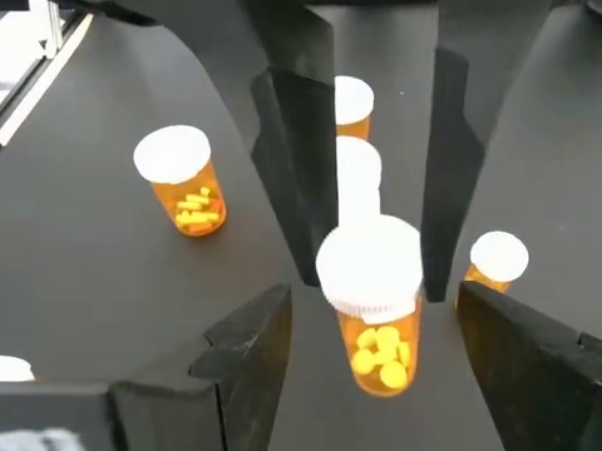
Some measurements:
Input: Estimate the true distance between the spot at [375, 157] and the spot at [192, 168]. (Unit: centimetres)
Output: 11.1 cm
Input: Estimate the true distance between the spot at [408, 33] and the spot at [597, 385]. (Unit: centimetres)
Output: 45.6 cm
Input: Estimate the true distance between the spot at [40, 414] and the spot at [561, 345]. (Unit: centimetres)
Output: 7.2 cm
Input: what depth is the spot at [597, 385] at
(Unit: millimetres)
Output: 53 mm
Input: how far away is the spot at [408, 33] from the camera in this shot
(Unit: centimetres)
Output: 43.7 cm
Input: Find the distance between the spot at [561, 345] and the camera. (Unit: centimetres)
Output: 6.4 cm
